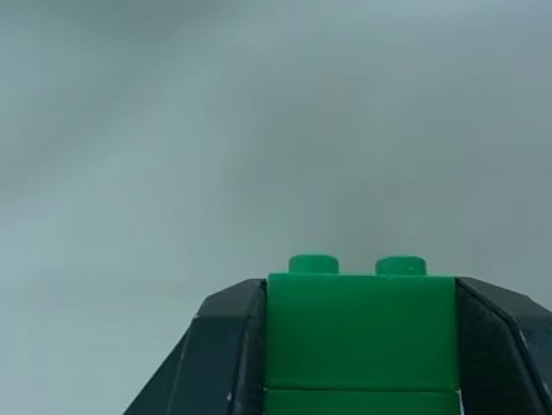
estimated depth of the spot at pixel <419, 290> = 90 millimetres
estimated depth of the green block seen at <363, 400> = 86 millimetres
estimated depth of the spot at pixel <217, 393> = 64 millimetres
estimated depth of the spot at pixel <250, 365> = 72 millimetres
